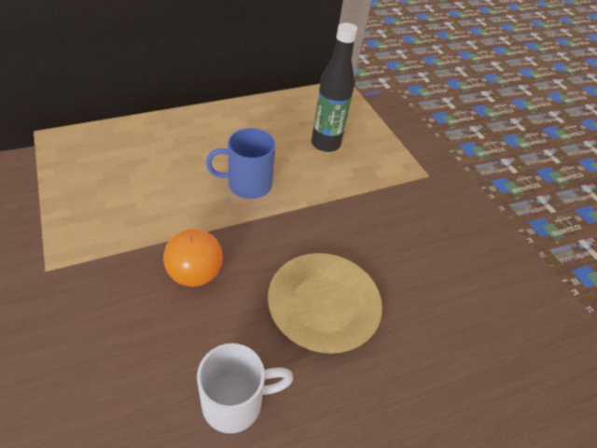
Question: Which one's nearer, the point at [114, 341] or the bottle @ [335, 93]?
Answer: the point at [114, 341]

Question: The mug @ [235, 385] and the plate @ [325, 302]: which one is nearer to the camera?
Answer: the mug

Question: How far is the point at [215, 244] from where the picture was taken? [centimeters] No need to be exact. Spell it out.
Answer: sixty-three centimetres

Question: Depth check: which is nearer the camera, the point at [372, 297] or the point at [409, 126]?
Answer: the point at [372, 297]

